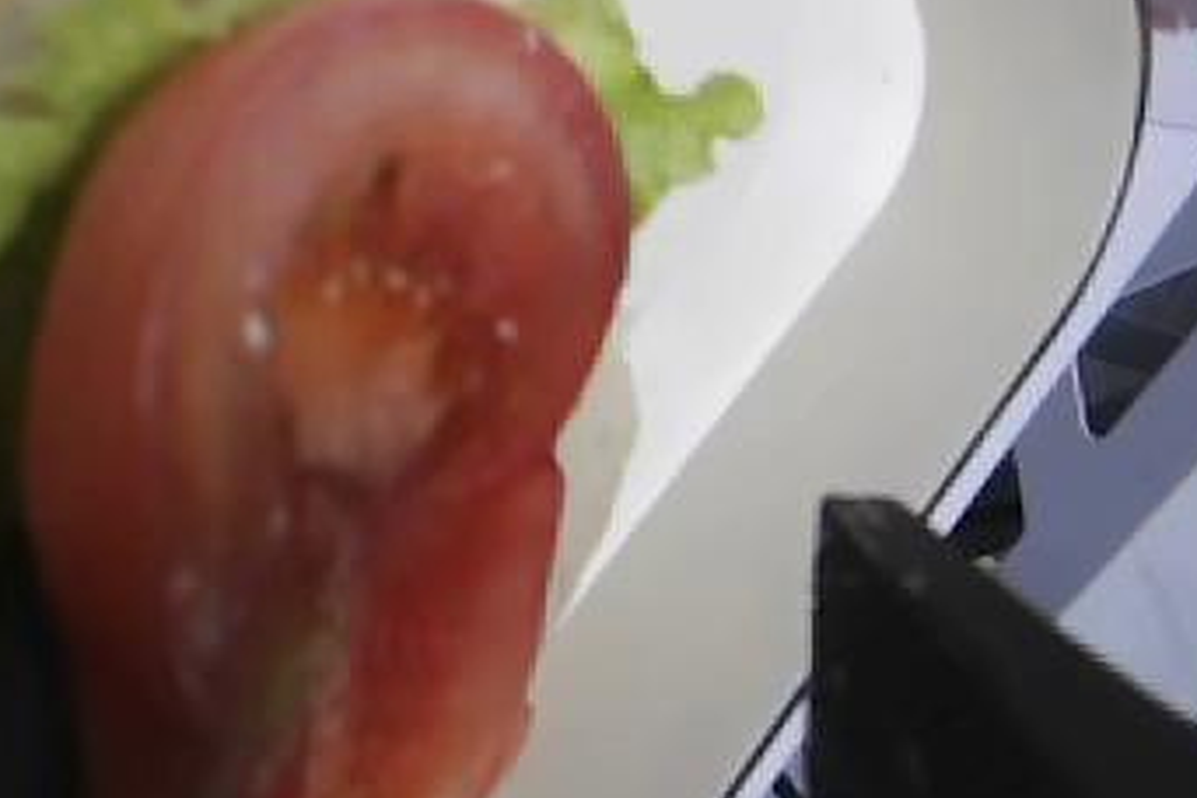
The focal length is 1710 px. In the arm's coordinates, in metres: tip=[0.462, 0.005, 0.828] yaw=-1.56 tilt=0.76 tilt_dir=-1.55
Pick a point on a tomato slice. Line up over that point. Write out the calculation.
Tomato slice: pixel (327, 523)
Where the gripper would land: (439, 599)
Error right in the picture ≈ -0.012 m
Error up in the picture ≈ 0.012 m
Picture right, in the arm's axes = (cos(yaw), sin(yaw)) = (cos(-1.56), sin(-1.56)) = (0.011, -1.000)
Picture up, in the arm's axes = (-sin(yaw), cos(yaw)) = (1.000, 0.011)
Move = error right × picture right + error up × picture up = -0.012 × (0.011, -1.000) + 0.012 × (1.000, 0.011) = (0.012, 0.012) m
Target = tip + move = (0.462, 0.005) + (0.012, 0.012) = (0.474, 0.017) m
Length of the move = √(0.012² + 0.012²) = 0.017 m
Already lined up (within 0.02 m)? 0.017 < 0.02, so yes
